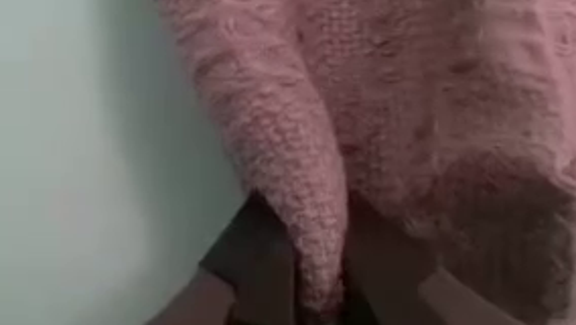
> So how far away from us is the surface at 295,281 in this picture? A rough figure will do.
approx. 8 centimetres
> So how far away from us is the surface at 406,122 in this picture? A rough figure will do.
approx. 12 centimetres
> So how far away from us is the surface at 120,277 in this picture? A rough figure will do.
approx. 10 centimetres
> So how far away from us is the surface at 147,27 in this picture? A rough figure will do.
approx. 11 centimetres
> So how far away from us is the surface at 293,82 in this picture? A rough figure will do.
approx. 10 centimetres
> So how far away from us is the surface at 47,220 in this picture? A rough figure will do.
approx. 10 centimetres
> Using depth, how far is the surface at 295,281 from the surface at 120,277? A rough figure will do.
approx. 3 centimetres
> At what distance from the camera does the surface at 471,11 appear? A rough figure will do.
approx. 12 centimetres
